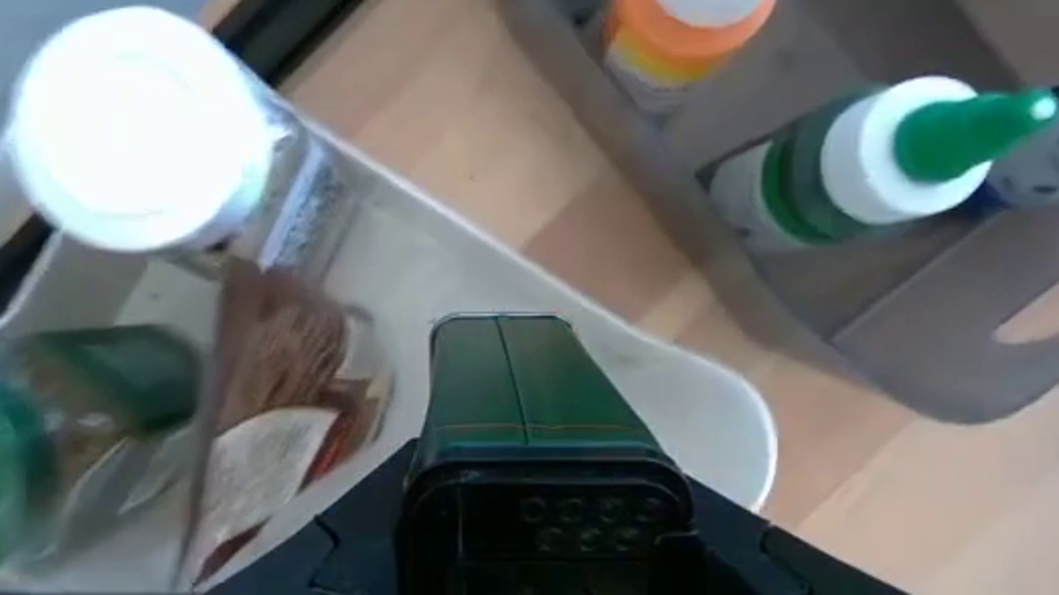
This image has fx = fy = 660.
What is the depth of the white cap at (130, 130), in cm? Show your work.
Physical size ≈ 4.7 cm
Opposite edges: (8, 143), (263, 116)
Size in the image = √((263 − 8)² + (143 − 116)²) = 256 px
Distance = focal length × physical size / size in the image = 660 × 4.7 / 256 = 12.1 cm
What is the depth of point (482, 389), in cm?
9.7
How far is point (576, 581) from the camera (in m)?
0.073
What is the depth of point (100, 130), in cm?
11.6
